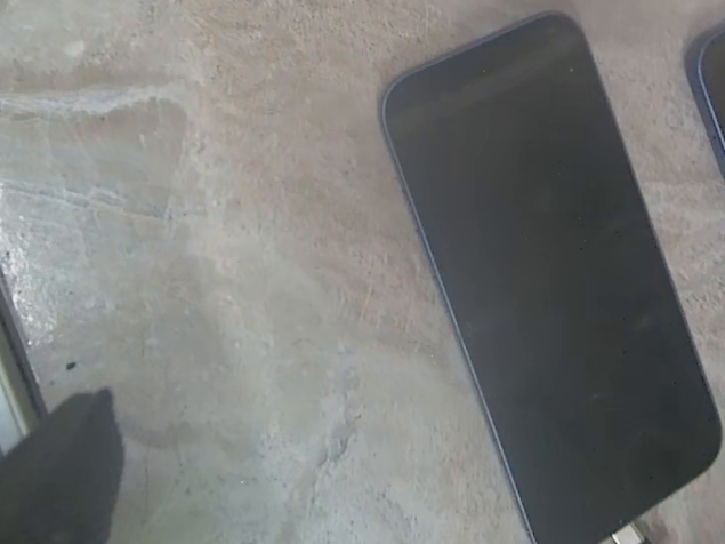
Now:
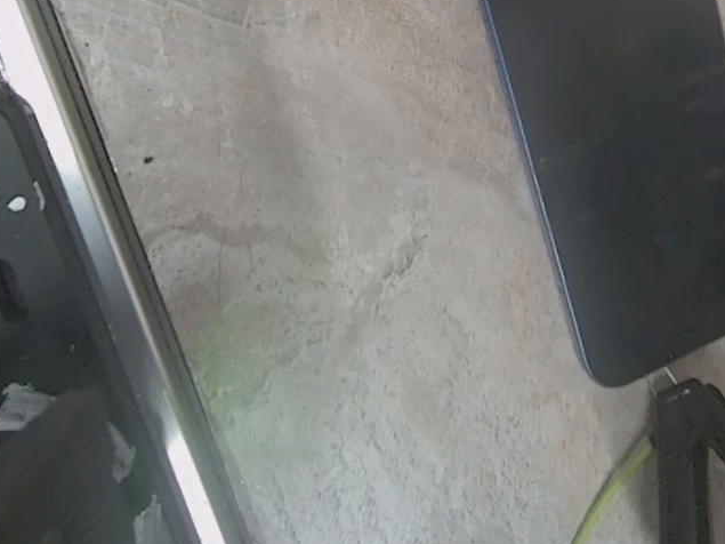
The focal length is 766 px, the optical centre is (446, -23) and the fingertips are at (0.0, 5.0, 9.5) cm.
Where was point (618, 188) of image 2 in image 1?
[547, 347]
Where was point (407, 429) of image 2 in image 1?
out of view
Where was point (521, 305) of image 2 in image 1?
[462, 481]
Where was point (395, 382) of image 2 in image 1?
out of view
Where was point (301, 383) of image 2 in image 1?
out of view
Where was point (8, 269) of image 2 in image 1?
out of view
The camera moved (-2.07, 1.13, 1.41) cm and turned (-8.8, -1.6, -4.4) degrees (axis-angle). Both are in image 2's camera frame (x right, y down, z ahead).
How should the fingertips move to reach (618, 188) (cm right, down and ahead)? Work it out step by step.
Match in image 1: (547, 347)
Lens distortion: small
Without the rotation = (547, 347) rotated by (8.8, 1.6, 4.4) degrees = (539, 219)
Disparity in x = 539 - 618 = -79 px
Pixels from centre = 539 - 446 = 93 px
Depth = (focal length × move right - pixels from centre × move ahead) / disparity = (766 × (-2.07) - 93 × 1.41) / (-79) = (-1585.62 - 131.13) / (-79) = -1716.75 / (-79) = 21.7 cm
Right of the camera ≈ 4.9 cm
Down from the camera ≈ 5.6 cm
From the fingertips = (right, down, depth) - fingertips = (4.9, 5.6, 21.7) - (0.0, 5.0, 9.5) = (4.9, 0.6, 12.2) cm
If I closed now, would that point be between the fingertips? no
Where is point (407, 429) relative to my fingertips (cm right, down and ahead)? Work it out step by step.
Match in image 1: out of view, so can't triangulate
Estimated depth ≈ 22.2 cm
Right of the camera ≈ -1.1 cm
Down from the camera ≈ 12.2 cm
From the fingertips = (right, down, depth) - fingertips = (-1.1, 12.2, 22.2) - (0.0, 5.0, 9.5) = (-1.1, 7.2, 12.7) cm
If I closed now, would that point be between the fingertips? no
